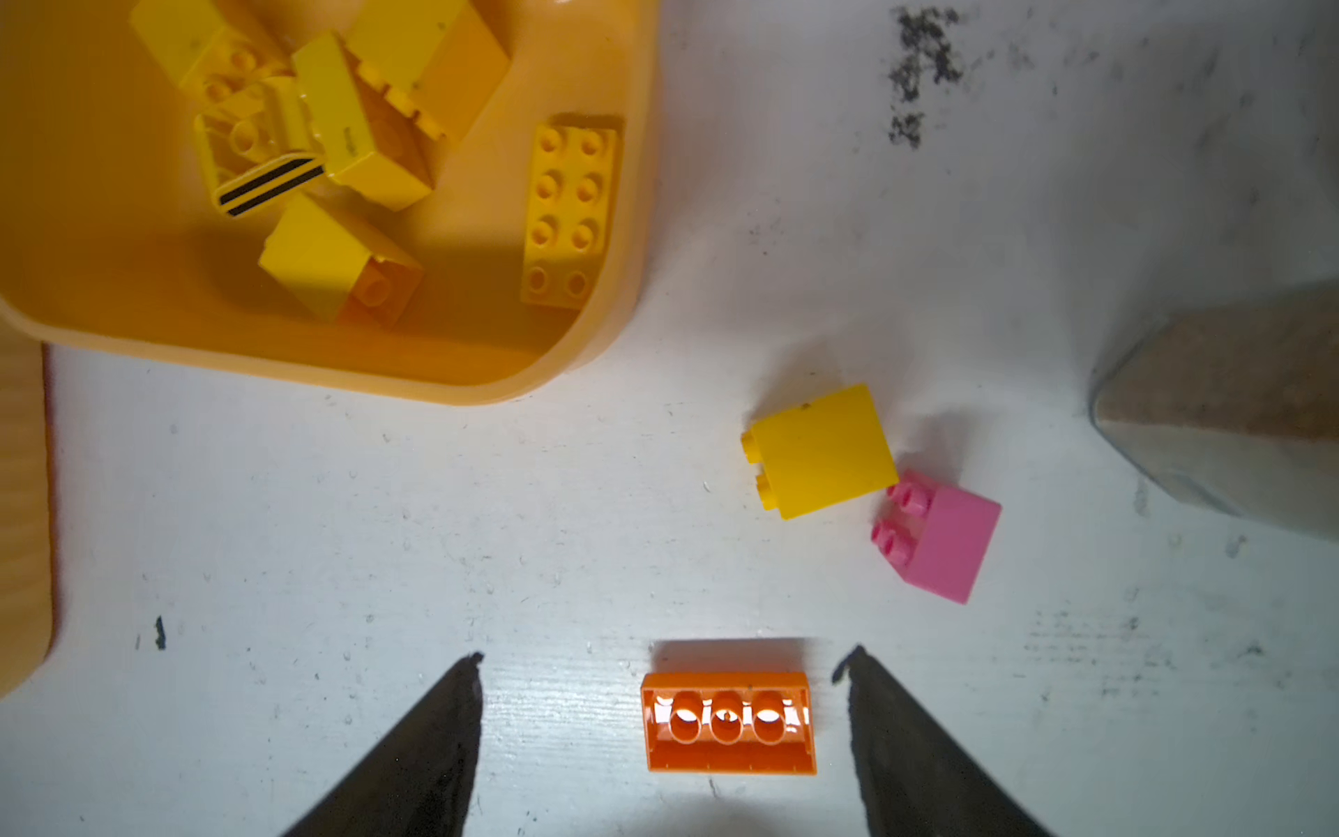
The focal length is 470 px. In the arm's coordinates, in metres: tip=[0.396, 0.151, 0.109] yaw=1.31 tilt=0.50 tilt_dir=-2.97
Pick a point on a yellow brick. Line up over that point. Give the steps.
Yellow brick: at (574, 164)
Where the gripper would land: (717, 540)
Gap right in the picture ≈ -0.051 m
Gap up in the picture ≈ 0.137 m
Picture right, in the arm's axes = (cos(yaw), sin(yaw)) = (cos(1.31), sin(1.31)) = (0.258, 0.966)
Picture up, in the arm's axes = (-sin(yaw), cos(yaw)) = (-0.966, 0.258)
Move = gap right × picture right + gap up × picture up = -0.051 × (0.258, 0.966) + 0.137 × (-0.966, 0.258) = (-0.146, -0.014) m
New position = tip + move = (0.396, 0.151) + (-0.146, -0.014) = (0.250, 0.137) m
Distance to move = √((-0.146)² + (-0.014)²) = 0.147 m
Lined up before moving (within 0.02 m)? 0.147 ≥ 0.02, so no
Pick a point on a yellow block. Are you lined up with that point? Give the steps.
Yellow block: at (820, 451)
Where the gripper would land: (717, 540)
Gap right in the picture ≈ 0.037 m
Gap up in the picture ≈ 0.038 m
Picture right, in the arm's axes = (cos(yaw), sin(yaw)) = (cos(1.31), sin(1.31)) = (0.258, 0.966)
Picture up, in the arm's axes = (-sin(yaw), cos(yaw)) = (-0.966, 0.258)
Move = gap right × picture right + gap up × picture up = 0.037 × (0.258, 0.966) + 0.038 × (-0.966, 0.258) = (-0.027, 0.046) m
New position = tip + move = (0.396, 0.151) + (-0.027, 0.046) = (0.369, 0.197) m
Distance to move = √((-0.027)² + 0.046²) = 0.053 m
Lined up (within 0.02 m)? 0.053 ≥ 0.02, so no
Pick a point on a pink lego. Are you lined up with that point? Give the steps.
Pink lego: at (936, 527)
Where the gripper would land: (717, 540)
Gap right in the picture ≈ 0.072 m
Gap up in the picture ≈ 0.015 m
Picture right, in the arm's axes = (cos(yaw), sin(yaw)) = (cos(1.31), sin(1.31)) = (0.258, 0.966)
Picture up, in the arm's axes = (-sin(yaw), cos(yaw)) = (-0.966, 0.258)
Move = gap right × picture right + gap up × picture up = 0.072 × (0.258, 0.966) + 0.015 × (-0.966, 0.258) = (0.004, 0.073) m
New position = tip + move = (0.396, 0.151) + (0.004, 0.073) = (0.400, 0.224) m
Distance to move = √(0.004² + 0.073²) = 0.073 m
Lined up (within 0.02 m)? 0.073 ≥ 0.02, so no
